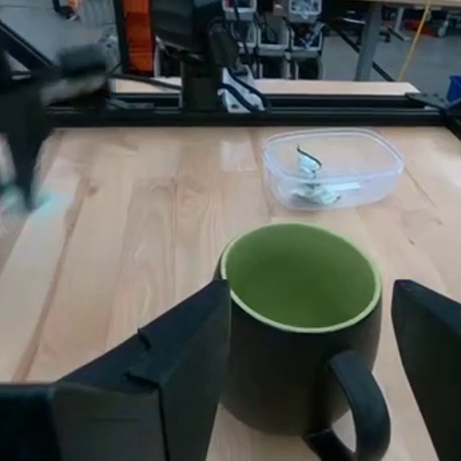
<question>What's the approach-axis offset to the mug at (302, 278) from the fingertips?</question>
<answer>Something like 14.2 cm.</answer>
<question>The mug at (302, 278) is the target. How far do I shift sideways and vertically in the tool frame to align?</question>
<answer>Go 1.0 cm to the right and 7.1 cm down.</answer>
